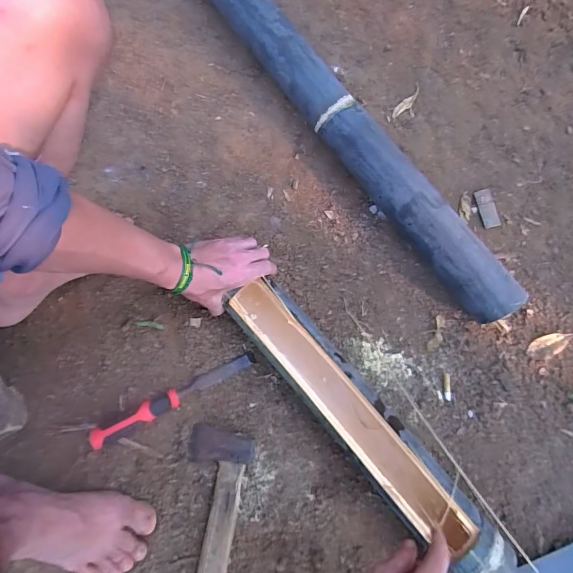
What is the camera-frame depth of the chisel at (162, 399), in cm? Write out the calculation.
Edges: (88, 443), (251, 357)
True size across the view ~ 26.0 cm
Size in pixels = sqrt((251 - 88)**2 + (443 - 357)**2) = 184 px
Focal length ~ 390 px
Distance from the camera = focal length * true size / size in pixels = 390 * 26.0 / 184 = 55.1 cm
